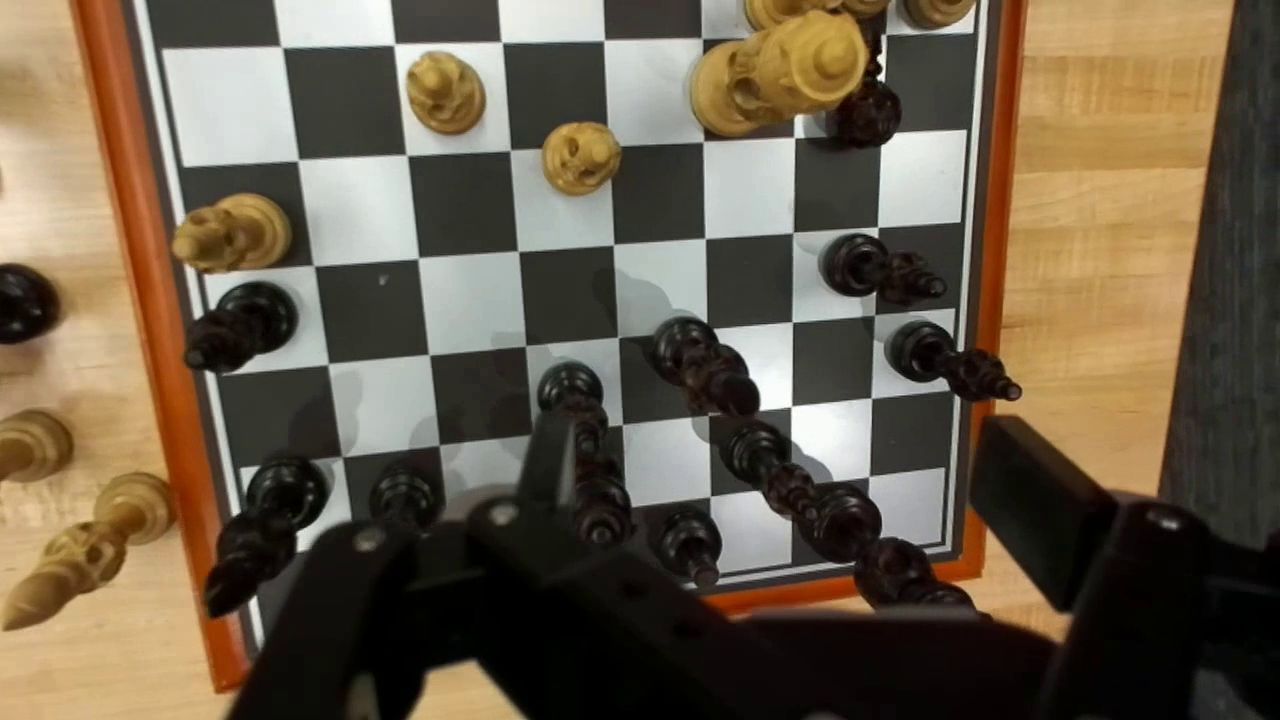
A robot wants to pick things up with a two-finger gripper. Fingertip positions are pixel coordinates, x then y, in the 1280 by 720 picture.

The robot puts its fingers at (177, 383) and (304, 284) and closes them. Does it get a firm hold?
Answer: Yes

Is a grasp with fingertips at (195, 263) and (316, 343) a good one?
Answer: No

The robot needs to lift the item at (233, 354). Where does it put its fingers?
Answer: [[149, 290], [314, 371]]

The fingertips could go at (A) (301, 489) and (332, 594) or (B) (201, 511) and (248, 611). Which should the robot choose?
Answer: B

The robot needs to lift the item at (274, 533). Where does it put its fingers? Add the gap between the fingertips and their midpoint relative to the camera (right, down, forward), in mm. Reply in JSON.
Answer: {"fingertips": [[238, 499], [267, 607]], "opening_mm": 41, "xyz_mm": [-133, 67, 253]}

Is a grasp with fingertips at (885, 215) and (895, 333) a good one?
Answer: Yes

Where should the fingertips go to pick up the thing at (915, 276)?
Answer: [[884, 214], [895, 333]]

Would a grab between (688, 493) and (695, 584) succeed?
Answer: Yes

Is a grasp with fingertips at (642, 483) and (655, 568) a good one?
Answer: No

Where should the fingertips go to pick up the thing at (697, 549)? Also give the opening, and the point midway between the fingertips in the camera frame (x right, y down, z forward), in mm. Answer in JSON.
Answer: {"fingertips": [[681, 499], [698, 580]], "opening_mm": 42, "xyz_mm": [22, 82, 334]}

